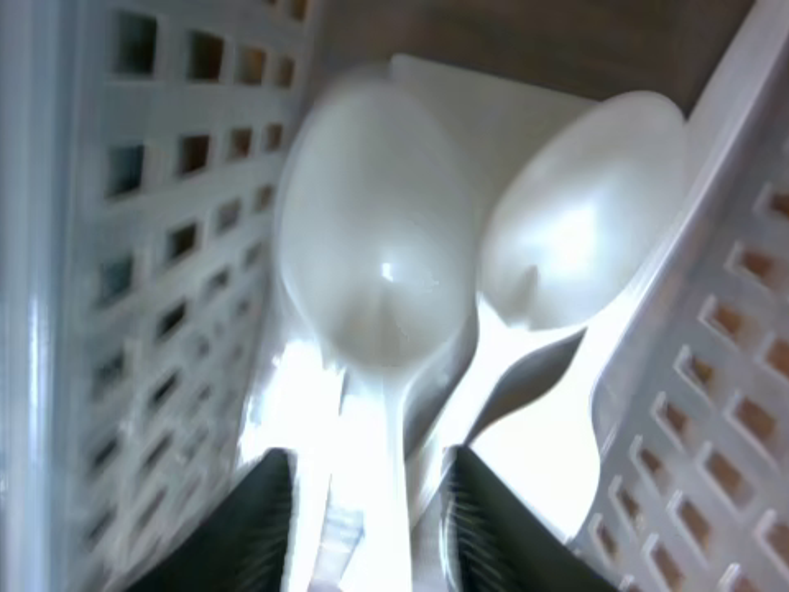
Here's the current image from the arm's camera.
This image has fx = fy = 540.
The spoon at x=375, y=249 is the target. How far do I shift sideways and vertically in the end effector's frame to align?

It's 0.3 centimeters right and 2.6 centimeters up.

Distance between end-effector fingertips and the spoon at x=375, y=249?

Estimated at 6.0 centimeters.

